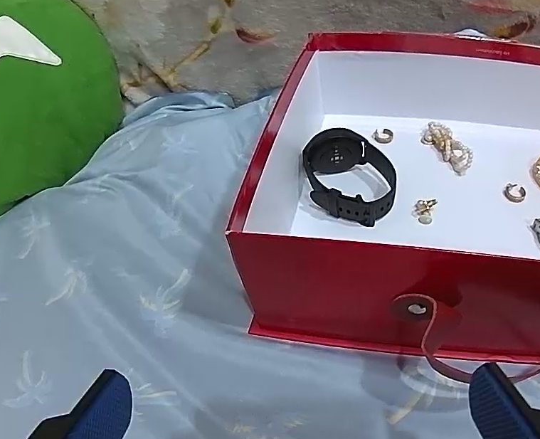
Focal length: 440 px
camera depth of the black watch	35.5 centimeters.
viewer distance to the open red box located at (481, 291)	19.1 centimeters.
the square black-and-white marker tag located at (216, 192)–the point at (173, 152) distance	No square black-and-white marker tag visible.
